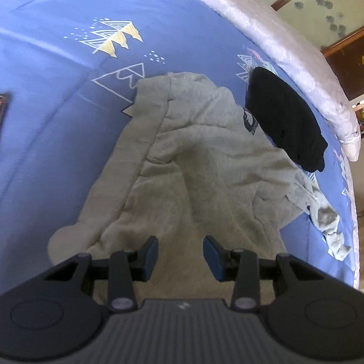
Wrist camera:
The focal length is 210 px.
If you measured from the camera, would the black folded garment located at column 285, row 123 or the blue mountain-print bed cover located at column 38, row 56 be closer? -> blue mountain-print bed cover
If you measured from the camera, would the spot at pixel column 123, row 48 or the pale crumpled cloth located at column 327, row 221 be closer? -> spot at pixel column 123, row 48
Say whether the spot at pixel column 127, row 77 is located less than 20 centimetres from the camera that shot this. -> No.
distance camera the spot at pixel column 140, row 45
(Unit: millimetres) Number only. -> 288
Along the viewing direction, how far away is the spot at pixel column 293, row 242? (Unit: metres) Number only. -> 0.340
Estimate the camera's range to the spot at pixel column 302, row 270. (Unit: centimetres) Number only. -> 7.6
